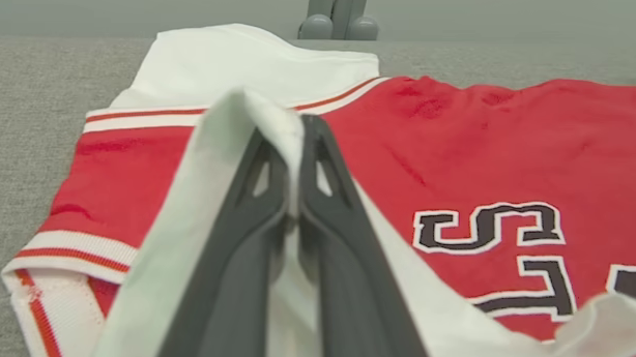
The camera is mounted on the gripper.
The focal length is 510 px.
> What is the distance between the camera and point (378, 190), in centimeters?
It's roughly 23 centimeters from the lens.
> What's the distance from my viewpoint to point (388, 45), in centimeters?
The camera is 35 centimeters from point (388, 45).
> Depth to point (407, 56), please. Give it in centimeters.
About 34 centimeters.
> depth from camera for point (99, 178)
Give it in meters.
0.20 meters.
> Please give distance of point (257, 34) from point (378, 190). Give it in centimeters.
I get 14 centimeters.
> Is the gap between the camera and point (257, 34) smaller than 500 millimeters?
Yes.
